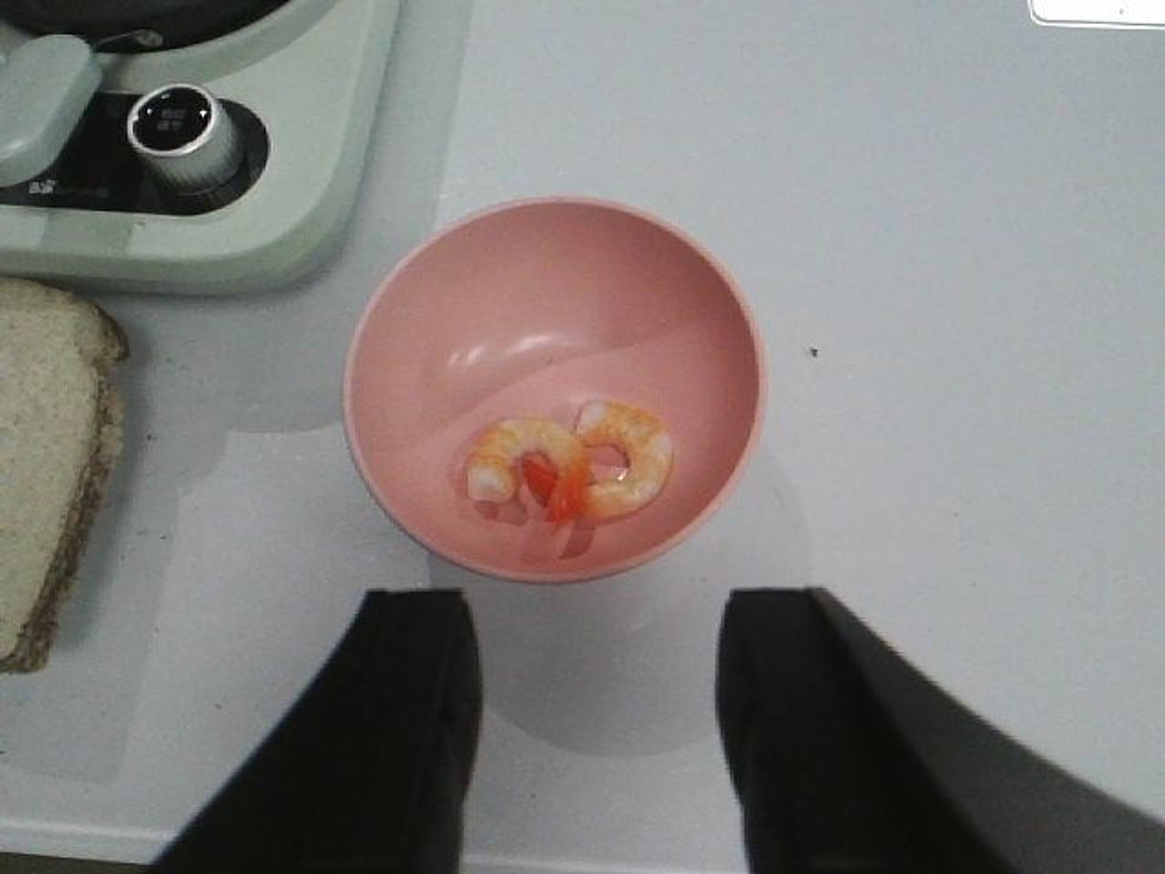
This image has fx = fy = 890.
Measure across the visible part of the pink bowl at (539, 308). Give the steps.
True size ≈ 13.3 cm
Opposite edges: (344, 390), (763, 390)
Size in the image = 763 - 344 = 419 px
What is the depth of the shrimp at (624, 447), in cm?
33.3
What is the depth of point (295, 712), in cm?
8.8
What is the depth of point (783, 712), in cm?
8.9
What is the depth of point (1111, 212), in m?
0.37
